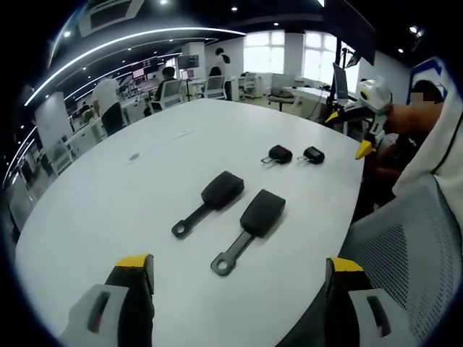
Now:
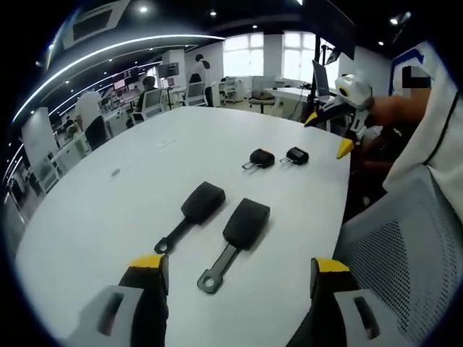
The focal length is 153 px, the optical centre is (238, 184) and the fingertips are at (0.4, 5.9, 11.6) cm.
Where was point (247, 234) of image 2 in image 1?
[262, 223]
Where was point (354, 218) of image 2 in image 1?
[363, 219]
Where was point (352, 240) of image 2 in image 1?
[359, 240]
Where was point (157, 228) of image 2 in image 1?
[173, 214]
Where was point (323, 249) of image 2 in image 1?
[332, 247]
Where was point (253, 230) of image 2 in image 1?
[268, 220]
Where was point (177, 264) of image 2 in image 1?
[193, 246]
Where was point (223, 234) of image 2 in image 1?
[240, 221]
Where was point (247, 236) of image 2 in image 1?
[263, 225]
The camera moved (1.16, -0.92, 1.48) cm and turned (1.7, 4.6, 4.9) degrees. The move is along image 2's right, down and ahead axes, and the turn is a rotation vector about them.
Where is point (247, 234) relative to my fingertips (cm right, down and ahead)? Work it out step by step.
In image 1: (262, 223)
Lens distortion: small
With the camera's turn undone = (262, 223) rotated by (-1.7, -4.6, -4.9) degrees = (253, 226)
Disparity in y = 226 - 234 = -8 px, too small to triangulate
Estimated depth ~ 20.5 cm
Right of the camera ~ 1.2 cm
Down from the camera ~ 7.0 cm
Offset = (right, down, depth) - fingertips = (1.2, 7.0, 20.5) - (0.4, 5.9, 11.6) = (0.8, 1.1, 8.9) cm
Between the fingers? no
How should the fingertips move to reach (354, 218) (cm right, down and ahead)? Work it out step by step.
In image 1: (363, 219)
Lens distortion: too large to triangulate
Estimated depth ~ 22.0 cm
Right of the camera ~ 21.7 cm
Down from the camera ~ 6.4 cm
Offset = (right, down, depth) - fingertips = (21.7, 6.4, 22.0) - (0.4, 5.9, 11.6) = (21.3, 0.5, 10.4) cm
Between the fingers? no
